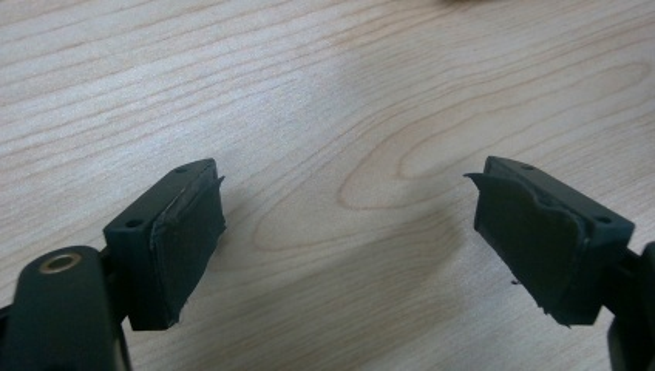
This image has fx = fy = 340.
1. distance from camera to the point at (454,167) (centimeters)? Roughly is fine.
12
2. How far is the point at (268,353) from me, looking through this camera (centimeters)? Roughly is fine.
11
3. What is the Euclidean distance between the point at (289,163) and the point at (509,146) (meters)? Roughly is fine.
0.08
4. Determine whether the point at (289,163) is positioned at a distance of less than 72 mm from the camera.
No
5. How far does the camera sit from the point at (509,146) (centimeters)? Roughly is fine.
12
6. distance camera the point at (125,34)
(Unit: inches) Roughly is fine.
5
